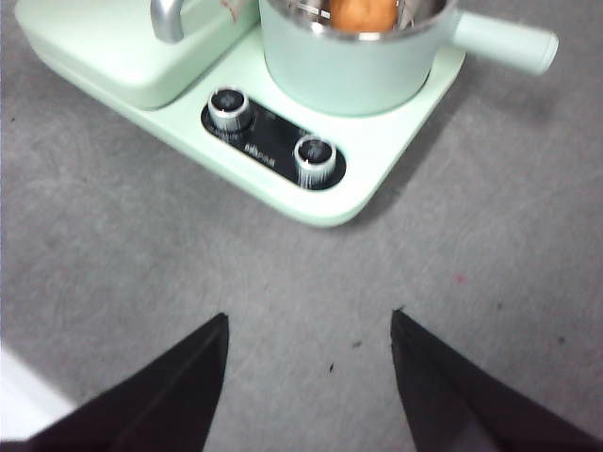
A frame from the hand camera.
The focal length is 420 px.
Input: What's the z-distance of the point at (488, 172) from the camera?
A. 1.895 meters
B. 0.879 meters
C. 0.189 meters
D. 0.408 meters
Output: D
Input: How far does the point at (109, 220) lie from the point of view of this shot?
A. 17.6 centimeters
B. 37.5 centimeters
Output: B
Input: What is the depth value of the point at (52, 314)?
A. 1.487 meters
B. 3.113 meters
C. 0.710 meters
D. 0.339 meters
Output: D
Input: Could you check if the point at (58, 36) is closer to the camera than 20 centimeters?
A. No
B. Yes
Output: A
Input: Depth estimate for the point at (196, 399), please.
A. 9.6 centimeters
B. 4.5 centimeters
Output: A
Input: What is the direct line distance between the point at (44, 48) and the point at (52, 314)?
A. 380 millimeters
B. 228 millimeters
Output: B
